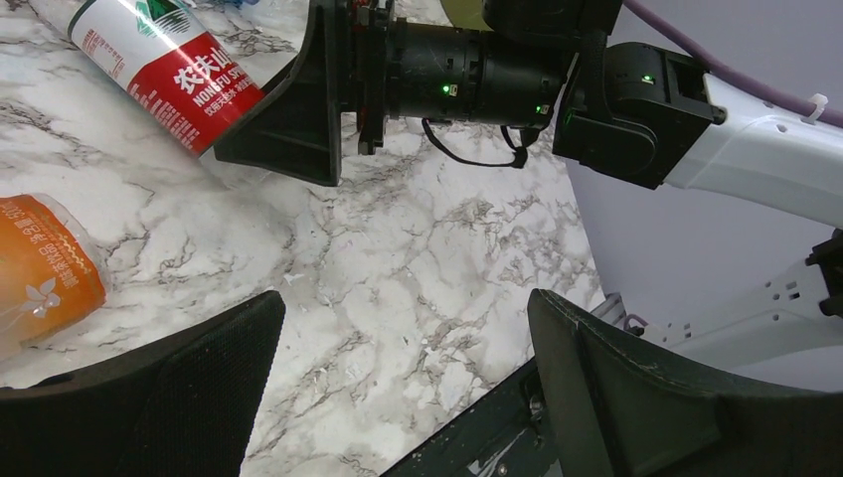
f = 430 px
The horizontal offset in the image from the tool tip to the bottle located at x=54, y=275 is 15.0 cm left.
The forward distance from the fingertips along the gripper's pointing direction to the bottle located at x=54, y=275 is 2.6 cm.
